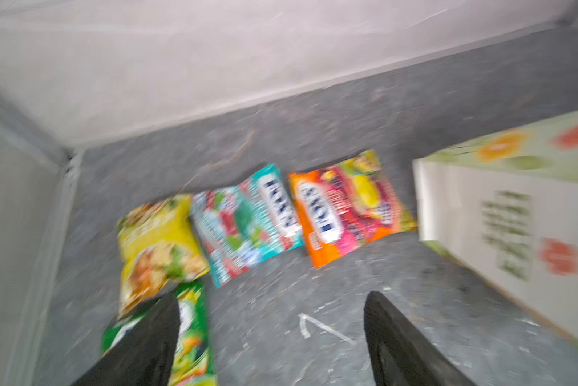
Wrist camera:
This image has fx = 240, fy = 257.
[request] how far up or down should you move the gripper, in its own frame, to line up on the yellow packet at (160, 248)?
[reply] 14.1 centimetres down
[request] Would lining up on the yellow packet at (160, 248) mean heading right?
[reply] no
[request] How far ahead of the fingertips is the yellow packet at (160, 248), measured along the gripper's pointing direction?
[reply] 18.1 centimetres
